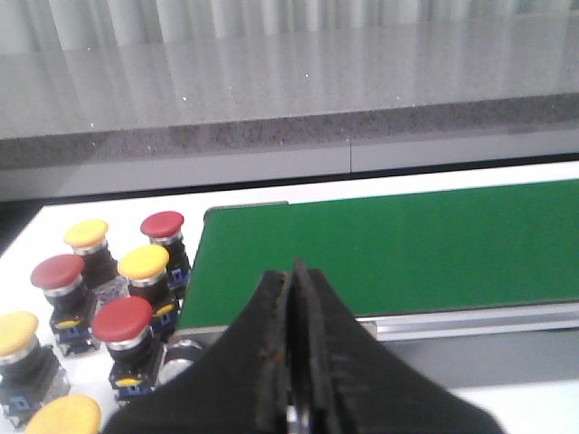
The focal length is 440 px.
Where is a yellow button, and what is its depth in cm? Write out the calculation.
Location: (73, 413)
Endpoints: (34, 414), (99, 414)
Apparent size = 99 - 34 = 65 px
True size ~ 3.5 cm
Distance from the camera = focal length * true size / apparent size = 440 * 3.5 / 65 = 23.7 cm
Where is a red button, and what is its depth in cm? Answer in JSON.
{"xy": [123, 316], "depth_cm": 29.1}
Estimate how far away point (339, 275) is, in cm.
31.8
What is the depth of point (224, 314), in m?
0.293
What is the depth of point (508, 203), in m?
0.380
